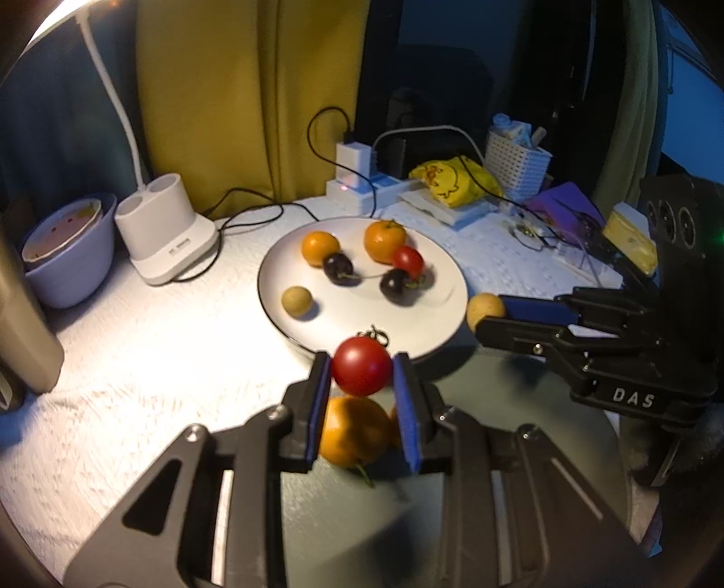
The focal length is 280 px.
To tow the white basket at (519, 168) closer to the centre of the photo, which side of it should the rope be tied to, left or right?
left
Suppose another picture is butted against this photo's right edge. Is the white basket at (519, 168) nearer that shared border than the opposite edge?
yes
